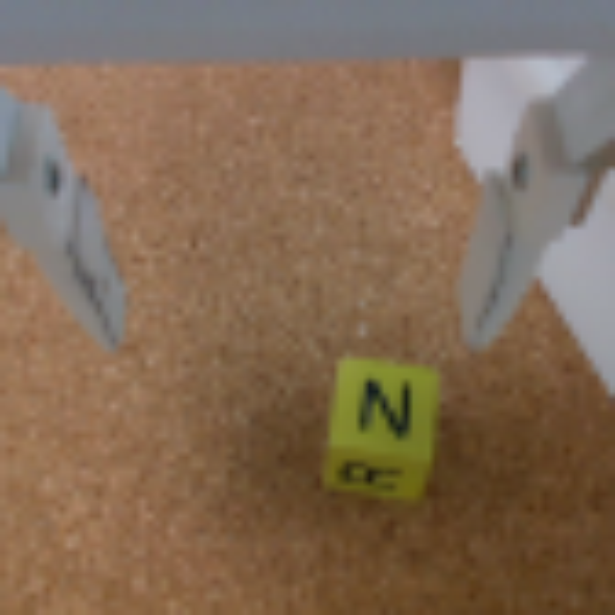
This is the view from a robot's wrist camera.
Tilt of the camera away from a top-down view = 36°
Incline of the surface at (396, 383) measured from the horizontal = 2°
